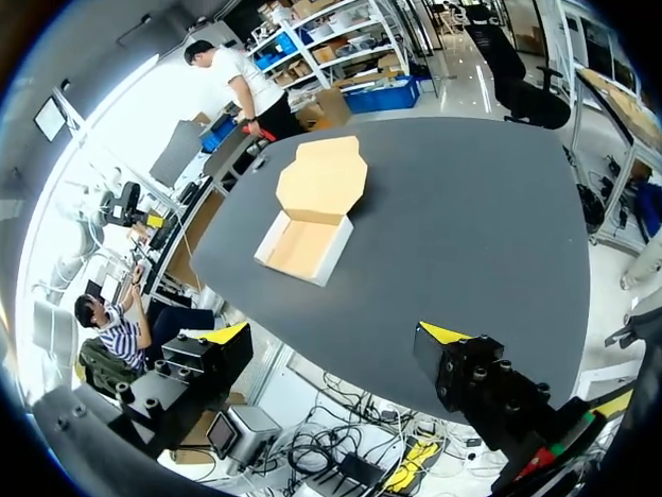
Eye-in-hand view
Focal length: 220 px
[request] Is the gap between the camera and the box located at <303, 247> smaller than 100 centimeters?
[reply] Yes.
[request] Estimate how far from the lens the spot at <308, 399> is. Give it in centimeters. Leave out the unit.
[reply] 94
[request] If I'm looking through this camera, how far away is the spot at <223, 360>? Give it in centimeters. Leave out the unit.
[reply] 8
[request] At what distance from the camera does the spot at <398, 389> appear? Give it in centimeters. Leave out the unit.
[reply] 26
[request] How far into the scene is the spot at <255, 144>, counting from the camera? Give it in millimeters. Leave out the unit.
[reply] 2761
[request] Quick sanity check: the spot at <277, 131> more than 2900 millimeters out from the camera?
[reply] No.
